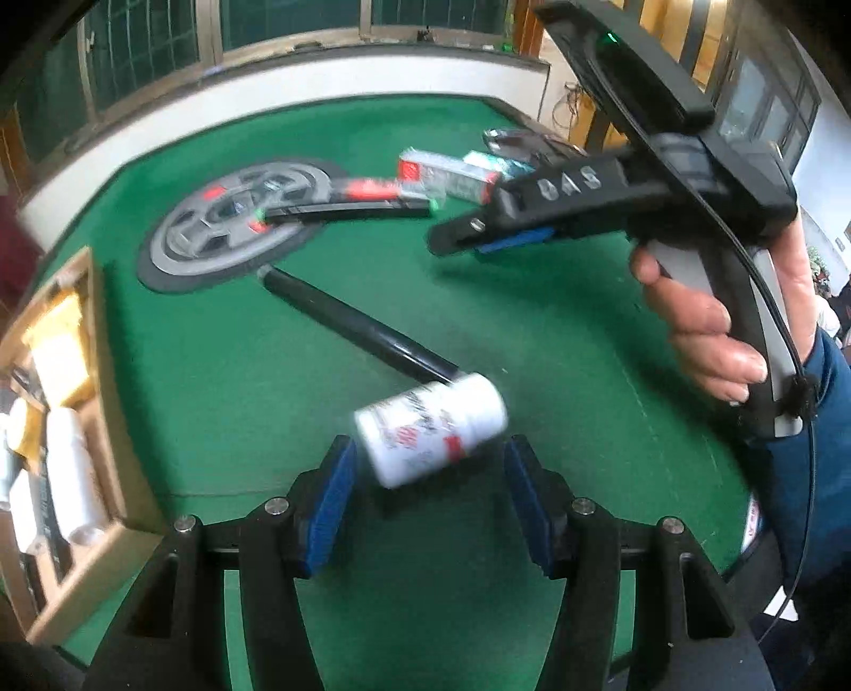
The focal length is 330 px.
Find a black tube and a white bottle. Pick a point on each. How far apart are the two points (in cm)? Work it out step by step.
Black tube: at (357, 325), depth ≈ 16.9 cm
White bottle: at (431, 428), depth ≈ 11.9 cm
Gap across the image ≈ 5.8 cm
Depth gap = 16.9 - 11.9 = 5.0 cm
Straight-line distance = √(gap across the image² + depth gap²) = √(5.8² + 5.0²) = 7.7 cm
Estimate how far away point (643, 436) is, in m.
0.152
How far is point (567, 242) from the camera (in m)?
0.240
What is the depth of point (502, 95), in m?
0.991
